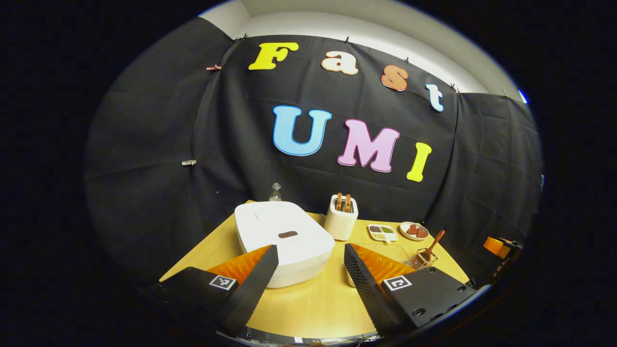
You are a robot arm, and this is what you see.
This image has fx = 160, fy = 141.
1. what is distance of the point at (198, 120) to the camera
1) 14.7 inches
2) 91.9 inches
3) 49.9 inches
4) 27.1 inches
4) 27.1 inches
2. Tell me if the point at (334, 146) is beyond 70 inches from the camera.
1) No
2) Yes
1) No
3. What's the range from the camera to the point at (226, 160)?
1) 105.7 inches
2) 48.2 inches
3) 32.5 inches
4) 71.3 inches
3) 32.5 inches
